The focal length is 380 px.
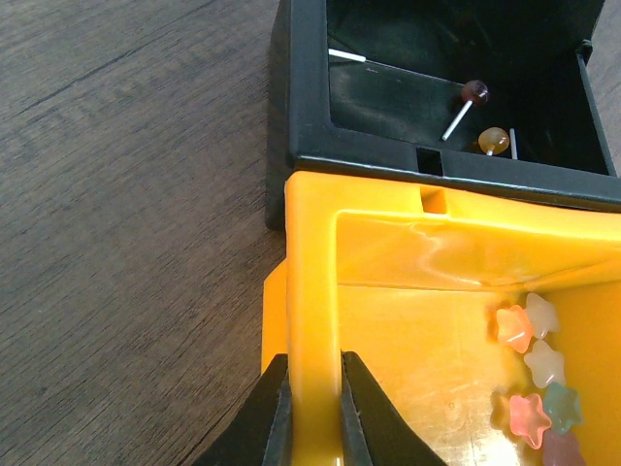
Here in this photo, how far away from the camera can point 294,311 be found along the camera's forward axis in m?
0.077

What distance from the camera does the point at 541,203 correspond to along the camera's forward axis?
11.2cm

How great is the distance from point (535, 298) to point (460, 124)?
0.330ft

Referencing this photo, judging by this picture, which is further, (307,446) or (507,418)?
(507,418)

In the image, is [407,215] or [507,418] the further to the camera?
[507,418]

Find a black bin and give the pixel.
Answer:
(456, 145)

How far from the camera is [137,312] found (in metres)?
0.134

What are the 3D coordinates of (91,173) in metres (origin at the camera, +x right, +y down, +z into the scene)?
(-0.084, -0.024, 0.143)

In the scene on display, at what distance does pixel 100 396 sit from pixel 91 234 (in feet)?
0.183

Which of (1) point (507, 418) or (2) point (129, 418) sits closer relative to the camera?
(2) point (129, 418)

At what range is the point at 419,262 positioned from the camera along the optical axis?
13.1 cm

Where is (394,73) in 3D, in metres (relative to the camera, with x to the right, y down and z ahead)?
(0.044, -0.091, 0.211)

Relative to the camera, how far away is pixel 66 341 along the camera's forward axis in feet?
0.409

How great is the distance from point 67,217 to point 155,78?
0.070 meters

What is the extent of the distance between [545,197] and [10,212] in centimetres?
17.4

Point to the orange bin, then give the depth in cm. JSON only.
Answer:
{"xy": [313, 291], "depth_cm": 7.7}

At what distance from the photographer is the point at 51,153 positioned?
140 millimetres

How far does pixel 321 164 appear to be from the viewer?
0.086 m

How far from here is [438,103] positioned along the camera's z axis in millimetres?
214
